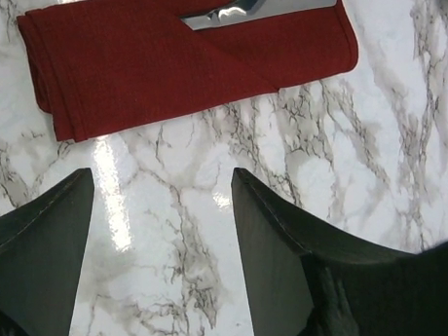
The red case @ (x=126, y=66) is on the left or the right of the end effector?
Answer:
left
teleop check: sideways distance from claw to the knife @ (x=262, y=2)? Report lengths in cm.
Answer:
7 centimeters right, roughly.
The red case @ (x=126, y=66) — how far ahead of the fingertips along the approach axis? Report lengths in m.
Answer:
About 0.11 meters along the axis.
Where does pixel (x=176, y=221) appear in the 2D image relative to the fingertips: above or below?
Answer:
Pixel (x=176, y=221) appears below the fingertips in the 2D image.
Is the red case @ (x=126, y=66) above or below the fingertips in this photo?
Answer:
In the photo, the red case @ (x=126, y=66) is above the fingertips.
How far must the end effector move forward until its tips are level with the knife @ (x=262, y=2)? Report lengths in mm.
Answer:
178 millimeters along the approach axis.
